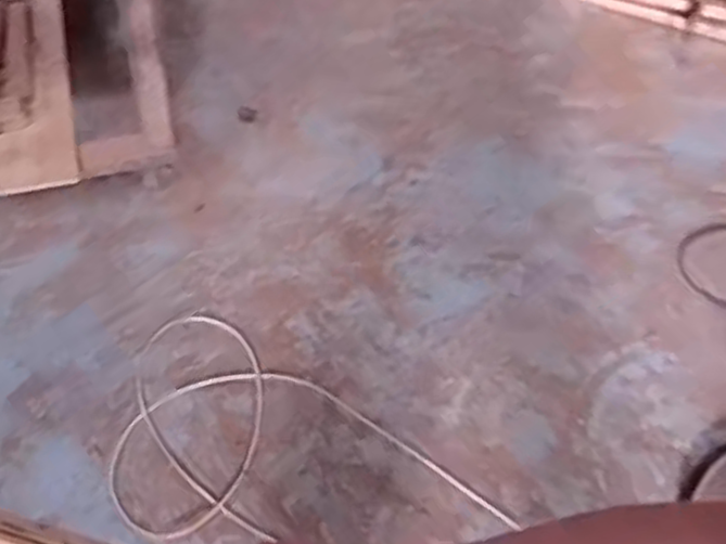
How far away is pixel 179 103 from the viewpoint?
1694 mm

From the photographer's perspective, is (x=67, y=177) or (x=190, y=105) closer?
(x=67, y=177)

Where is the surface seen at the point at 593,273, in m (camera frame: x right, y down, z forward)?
(0.402, 0.002, 1.619)

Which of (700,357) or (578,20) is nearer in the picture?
(700,357)

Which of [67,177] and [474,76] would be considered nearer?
[67,177]

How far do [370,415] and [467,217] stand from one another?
0.437 meters

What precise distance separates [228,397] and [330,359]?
20.2 cm

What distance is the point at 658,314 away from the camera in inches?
63.29

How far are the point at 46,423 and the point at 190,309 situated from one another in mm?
349

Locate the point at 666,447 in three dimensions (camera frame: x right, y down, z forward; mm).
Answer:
(478, 287, 1477)

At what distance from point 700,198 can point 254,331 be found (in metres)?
0.899

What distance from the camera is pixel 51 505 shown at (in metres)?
1.280

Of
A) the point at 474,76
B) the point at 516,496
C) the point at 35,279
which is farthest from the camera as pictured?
the point at 474,76

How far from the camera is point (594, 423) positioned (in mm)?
1461

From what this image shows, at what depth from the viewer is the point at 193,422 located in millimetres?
1389

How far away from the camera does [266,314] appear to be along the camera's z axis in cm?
156.6

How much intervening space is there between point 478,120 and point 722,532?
1466mm

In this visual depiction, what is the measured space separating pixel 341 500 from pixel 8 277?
781mm

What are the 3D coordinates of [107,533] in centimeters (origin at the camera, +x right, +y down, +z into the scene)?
(-41.3, 42.4, 126.5)

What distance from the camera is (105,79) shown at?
178.7cm

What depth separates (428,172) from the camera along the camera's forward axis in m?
1.659

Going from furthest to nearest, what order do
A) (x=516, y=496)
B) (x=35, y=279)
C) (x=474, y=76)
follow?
(x=474, y=76)
(x=35, y=279)
(x=516, y=496)

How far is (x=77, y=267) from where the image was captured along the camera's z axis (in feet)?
5.163
